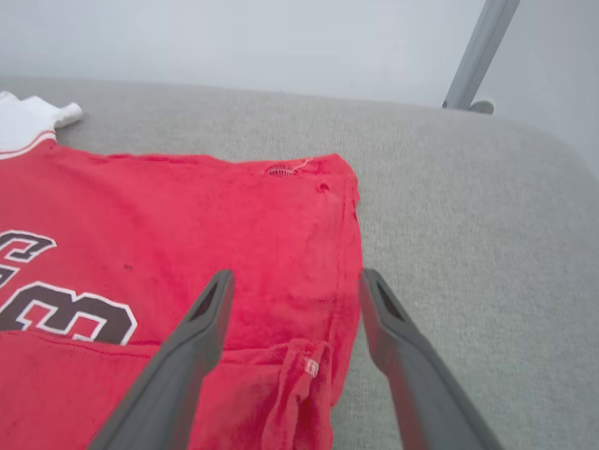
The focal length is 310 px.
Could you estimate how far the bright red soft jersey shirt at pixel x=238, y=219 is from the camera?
In camera coordinates, the bright red soft jersey shirt at pixel x=238, y=219 has a depth of 234 mm.
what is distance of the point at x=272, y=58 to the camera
The estimated depth of the point at x=272, y=58 from the camera is 489 mm.
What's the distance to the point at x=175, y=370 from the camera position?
Looking through the camera, the point at x=175, y=370 is about 69 mm away.
